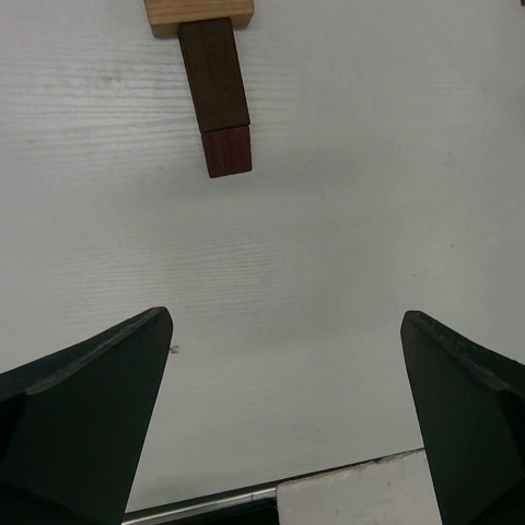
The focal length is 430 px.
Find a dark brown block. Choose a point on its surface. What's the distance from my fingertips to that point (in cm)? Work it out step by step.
Where the fingertips would meet: pixel (286, 318), depth ~ 14.9 cm
Dark brown block: pixel (226, 147), depth ~ 26.8 cm
Forward = object depth - fingertip depth = 26.8 - 14.9 = 11.9 cm
Right of the fingertips ~ -4.1 cm
Down from the fingertips ~ -9.4 cm
Straight-line distance = sqrt(forward**2 + right**2 + down**2) = sqrt(11.9**2 + (-4.1)**2 + (-9.4)**2) = 15.7 cm
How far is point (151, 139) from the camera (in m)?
0.273
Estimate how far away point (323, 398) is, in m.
0.357
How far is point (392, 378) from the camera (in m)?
0.368
